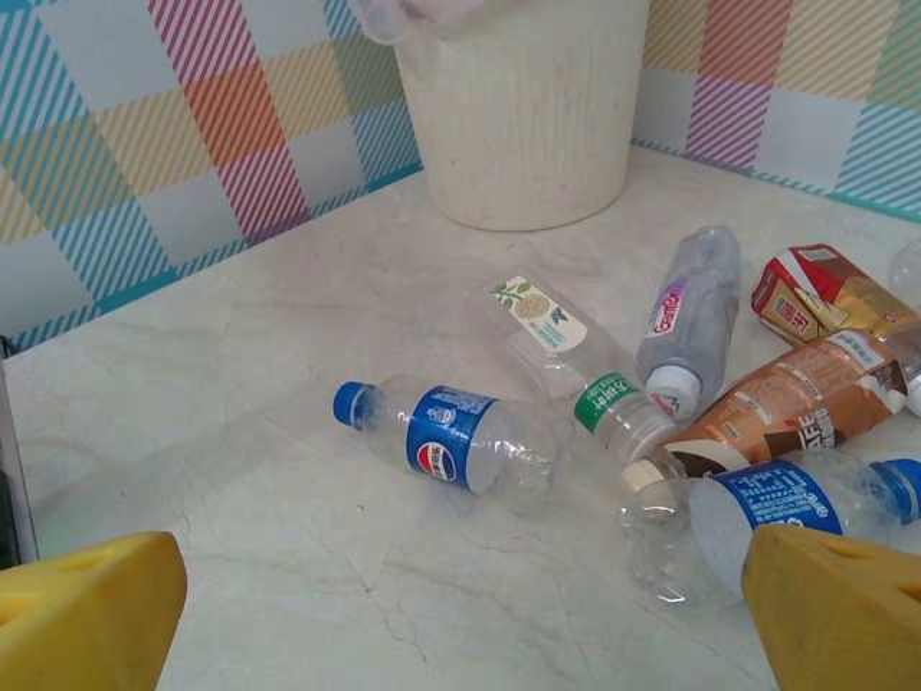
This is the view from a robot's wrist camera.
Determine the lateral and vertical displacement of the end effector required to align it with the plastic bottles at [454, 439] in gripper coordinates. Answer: The sideways and vertical offset from the gripper's axis to the plastic bottles at [454, 439] is 0.2 cm left and 11.3 cm down.
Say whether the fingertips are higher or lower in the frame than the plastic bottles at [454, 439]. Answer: In the frame, the fingertips appear lower than the plastic bottles at [454, 439].
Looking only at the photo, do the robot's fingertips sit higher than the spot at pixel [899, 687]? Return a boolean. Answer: True.
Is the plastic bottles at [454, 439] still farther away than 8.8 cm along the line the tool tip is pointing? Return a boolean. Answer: True
